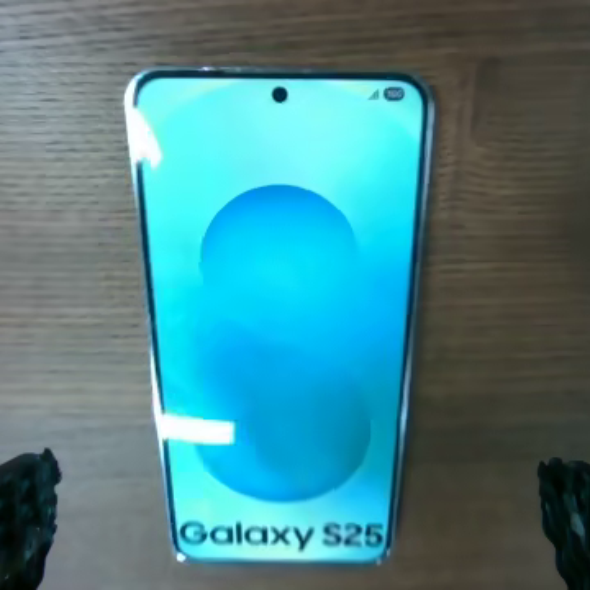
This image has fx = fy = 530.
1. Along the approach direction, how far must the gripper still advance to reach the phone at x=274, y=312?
52 mm.
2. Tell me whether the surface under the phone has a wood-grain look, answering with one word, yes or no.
Yes
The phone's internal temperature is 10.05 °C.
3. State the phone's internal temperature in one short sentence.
The phone's internal temperature is 10.05 °C.
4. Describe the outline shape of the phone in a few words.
Rectangle with rounded corners
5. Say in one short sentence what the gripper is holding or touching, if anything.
The gripper isn't holding or touching anything.
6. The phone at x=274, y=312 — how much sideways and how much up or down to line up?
Left: 8 mm and up: 8 mm.
